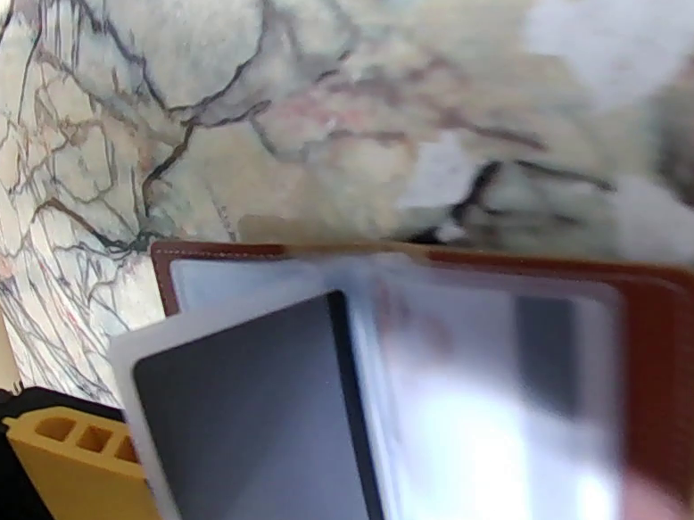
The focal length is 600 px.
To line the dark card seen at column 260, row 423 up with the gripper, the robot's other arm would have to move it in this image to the right.
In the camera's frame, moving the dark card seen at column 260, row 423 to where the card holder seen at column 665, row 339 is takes 0.07 meters to the right, 0.02 meters up and 0.03 meters back.
